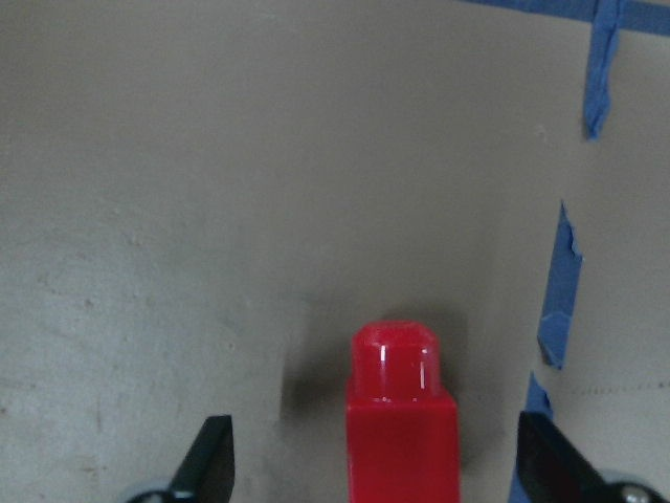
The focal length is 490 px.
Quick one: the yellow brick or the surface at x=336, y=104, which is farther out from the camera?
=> no yellow brick visible
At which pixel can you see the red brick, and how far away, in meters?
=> x=404, y=420, 0.13 m
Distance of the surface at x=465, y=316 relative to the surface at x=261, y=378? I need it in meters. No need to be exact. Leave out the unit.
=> 0.07
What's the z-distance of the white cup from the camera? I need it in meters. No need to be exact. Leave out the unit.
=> can't see any white cup
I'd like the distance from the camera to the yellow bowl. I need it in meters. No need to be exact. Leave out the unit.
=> can't see any yellow bowl
